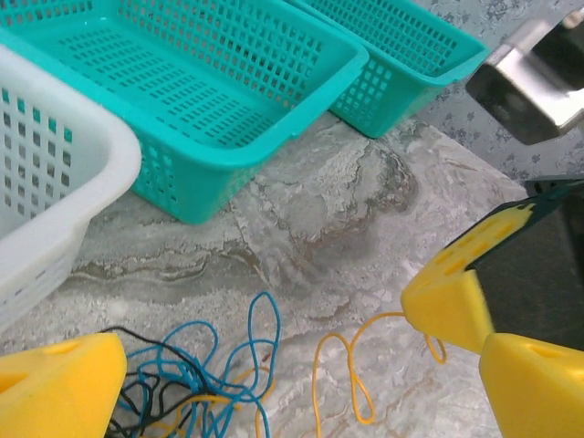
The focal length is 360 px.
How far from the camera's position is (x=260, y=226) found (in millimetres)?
301

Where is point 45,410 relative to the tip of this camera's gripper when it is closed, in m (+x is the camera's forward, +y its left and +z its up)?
(-0.026, 0.049, -0.001)

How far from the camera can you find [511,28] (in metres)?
0.49

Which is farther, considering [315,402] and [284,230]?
[284,230]

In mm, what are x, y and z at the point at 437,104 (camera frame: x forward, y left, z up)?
(590, -234, 191)

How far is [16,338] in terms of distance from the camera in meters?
0.20

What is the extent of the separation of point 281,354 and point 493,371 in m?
0.17

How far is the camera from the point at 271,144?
20.3 cm

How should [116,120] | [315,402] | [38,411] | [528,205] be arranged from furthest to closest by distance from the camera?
[315,402] → [116,120] → [528,205] → [38,411]

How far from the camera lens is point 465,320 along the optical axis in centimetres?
13.3

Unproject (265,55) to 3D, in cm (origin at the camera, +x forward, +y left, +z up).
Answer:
(38.7, 3.4, 17.8)

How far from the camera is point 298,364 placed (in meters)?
0.23

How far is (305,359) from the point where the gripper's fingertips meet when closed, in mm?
157

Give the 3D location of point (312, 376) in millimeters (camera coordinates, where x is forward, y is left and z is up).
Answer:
(232, -10, -102)

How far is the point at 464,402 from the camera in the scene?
0.828 ft

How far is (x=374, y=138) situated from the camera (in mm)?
445

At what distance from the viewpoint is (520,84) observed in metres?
0.13

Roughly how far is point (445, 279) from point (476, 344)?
1.01 inches

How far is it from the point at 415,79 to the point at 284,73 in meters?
0.14

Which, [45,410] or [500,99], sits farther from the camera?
[500,99]

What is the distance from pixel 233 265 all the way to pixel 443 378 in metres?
0.17

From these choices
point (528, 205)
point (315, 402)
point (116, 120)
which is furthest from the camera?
point (315, 402)

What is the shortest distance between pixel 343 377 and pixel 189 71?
365 millimetres

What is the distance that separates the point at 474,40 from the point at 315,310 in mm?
473

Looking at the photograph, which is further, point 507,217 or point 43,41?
point 43,41

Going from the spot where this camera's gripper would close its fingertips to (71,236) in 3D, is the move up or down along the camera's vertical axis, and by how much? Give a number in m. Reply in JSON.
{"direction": "up", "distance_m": 0.029}

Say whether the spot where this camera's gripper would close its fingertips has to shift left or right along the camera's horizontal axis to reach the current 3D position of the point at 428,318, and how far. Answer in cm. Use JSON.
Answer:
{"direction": "right", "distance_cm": 5.3}
